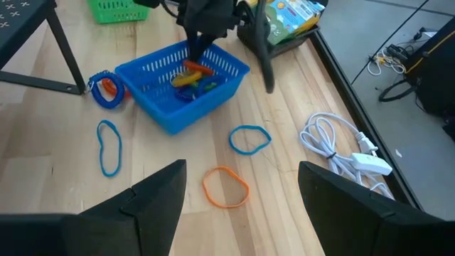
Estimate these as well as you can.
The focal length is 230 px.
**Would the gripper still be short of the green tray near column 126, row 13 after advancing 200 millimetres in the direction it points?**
Yes.

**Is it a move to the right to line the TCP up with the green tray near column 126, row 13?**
No.

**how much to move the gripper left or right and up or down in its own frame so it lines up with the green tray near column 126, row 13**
188 millimetres left, 106 millimetres up.

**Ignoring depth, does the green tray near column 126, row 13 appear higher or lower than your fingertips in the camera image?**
Higher.

